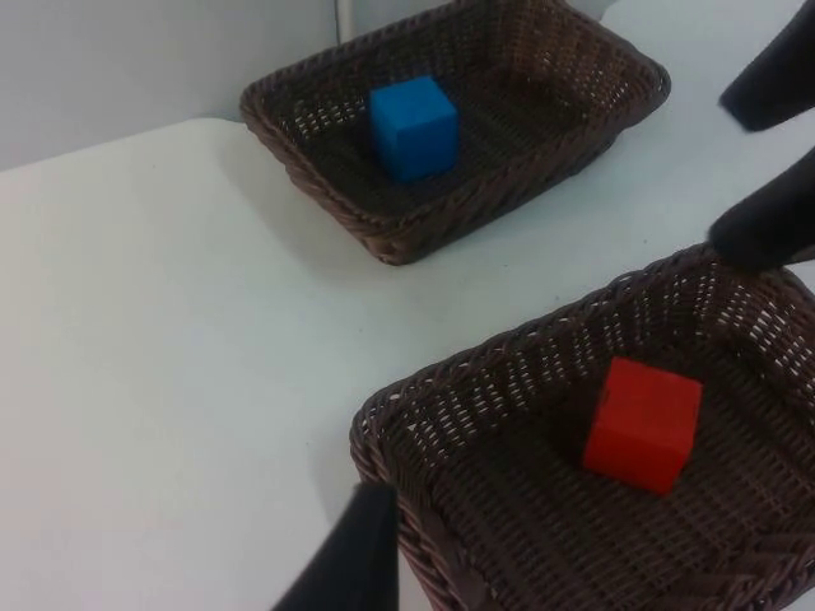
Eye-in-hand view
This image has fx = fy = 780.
1. Suppose the blue cube at (414, 120) is rotated so it points at the red cube at (641, 438). Does it then point right or left in the camera's view?
right
2. To approach the blue cube at (414, 120) from the side facing the red cube at (641, 438), do I come in from the left or right, in the camera view?
right
